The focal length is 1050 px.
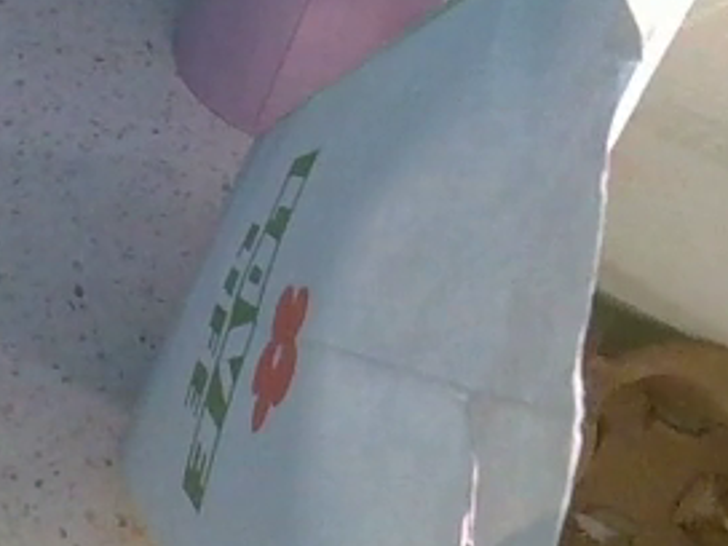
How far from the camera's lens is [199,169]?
43.2cm

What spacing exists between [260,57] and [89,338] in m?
0.14

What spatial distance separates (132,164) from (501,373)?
342 millimetres

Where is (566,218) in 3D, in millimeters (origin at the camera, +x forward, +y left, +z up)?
(95, -17, 5)

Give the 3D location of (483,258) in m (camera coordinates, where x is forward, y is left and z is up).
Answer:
(0.106, -0.011, 0.001)

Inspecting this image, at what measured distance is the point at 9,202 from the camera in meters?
0.38

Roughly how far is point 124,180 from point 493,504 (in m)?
0.34

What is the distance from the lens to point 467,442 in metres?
0.10

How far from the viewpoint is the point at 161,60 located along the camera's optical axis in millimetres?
461

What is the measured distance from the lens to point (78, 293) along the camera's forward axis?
373 millimetres

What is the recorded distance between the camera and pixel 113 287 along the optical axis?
0.38m

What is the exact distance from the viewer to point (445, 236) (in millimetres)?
113

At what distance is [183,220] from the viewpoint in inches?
16.24

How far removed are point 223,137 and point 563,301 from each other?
0.37m

